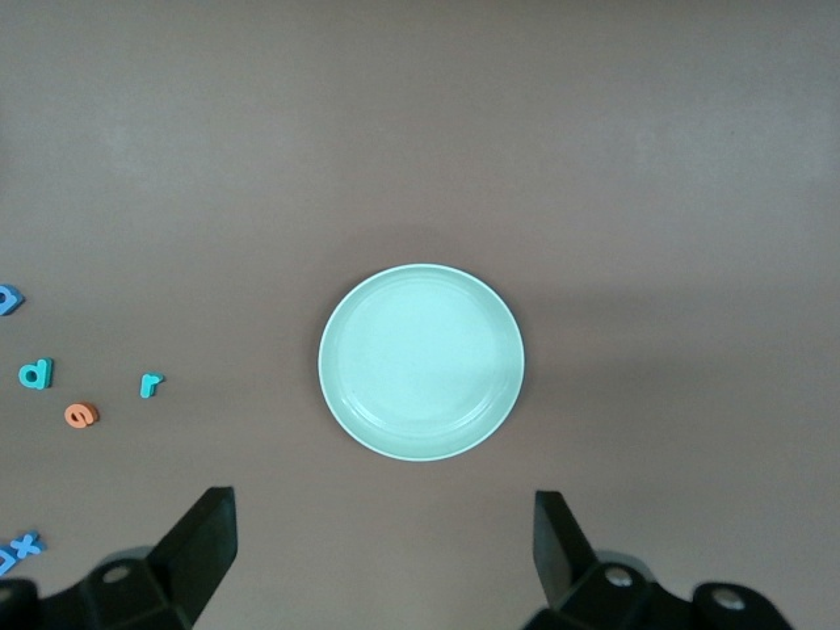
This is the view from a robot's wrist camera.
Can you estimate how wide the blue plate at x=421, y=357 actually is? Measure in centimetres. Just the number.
19.8
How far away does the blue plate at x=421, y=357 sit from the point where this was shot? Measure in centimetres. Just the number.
50.6
